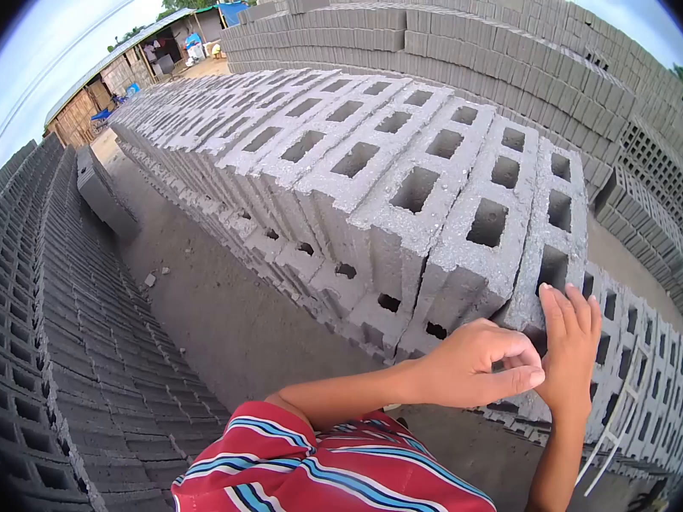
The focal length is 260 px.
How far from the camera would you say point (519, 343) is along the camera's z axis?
16.4 centimetres

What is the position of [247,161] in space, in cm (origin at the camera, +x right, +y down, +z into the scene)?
(-15.3, -15.4, 38.9)

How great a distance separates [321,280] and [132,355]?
42.28 inches

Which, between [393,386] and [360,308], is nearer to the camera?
[393,386]

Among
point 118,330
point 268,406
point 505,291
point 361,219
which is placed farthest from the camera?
point 118,330

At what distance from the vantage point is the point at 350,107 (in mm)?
451

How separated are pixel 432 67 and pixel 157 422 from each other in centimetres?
281.4

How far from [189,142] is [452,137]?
0.531 meters

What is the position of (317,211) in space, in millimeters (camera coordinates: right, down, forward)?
(-34, -63, 363)

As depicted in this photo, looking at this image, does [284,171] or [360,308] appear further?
[360,308]

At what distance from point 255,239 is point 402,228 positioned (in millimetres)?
386

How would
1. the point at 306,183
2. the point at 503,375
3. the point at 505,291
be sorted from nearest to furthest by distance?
the point at 503,375 → the point at 505,291 → the point at 306,183

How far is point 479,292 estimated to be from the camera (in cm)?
26.4

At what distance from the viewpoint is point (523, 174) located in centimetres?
30.5

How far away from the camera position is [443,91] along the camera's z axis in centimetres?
43.2

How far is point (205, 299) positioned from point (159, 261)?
2.504 ft

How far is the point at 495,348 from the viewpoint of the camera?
0.164m

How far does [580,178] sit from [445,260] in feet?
1.076

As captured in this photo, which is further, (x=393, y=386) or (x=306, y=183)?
(x=306, y=183)

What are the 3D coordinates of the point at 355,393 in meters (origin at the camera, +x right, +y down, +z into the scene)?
(0.013, 0.130, 0.224)

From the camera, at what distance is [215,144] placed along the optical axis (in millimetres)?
432

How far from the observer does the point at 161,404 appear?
2.374 ft

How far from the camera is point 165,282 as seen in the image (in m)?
1.721
